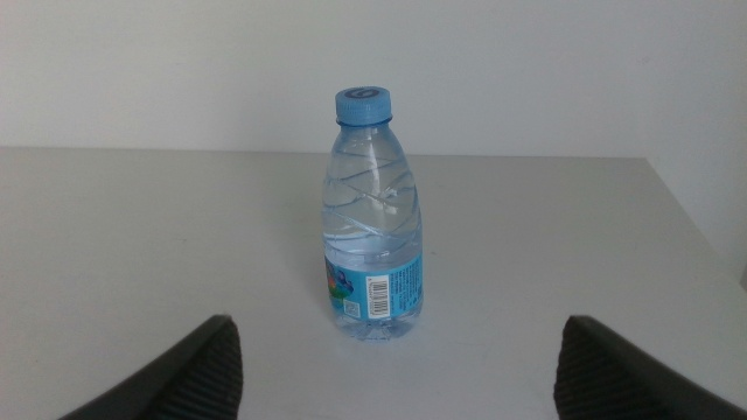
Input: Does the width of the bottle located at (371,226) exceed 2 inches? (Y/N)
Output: Y
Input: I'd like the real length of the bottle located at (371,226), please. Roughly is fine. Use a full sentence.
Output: The maximum extent of the bottle located at (371,226) is roughly 6 inches.
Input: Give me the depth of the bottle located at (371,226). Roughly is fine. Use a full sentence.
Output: The photo places the bottle located at (371,226) at a depth of 13 inches.
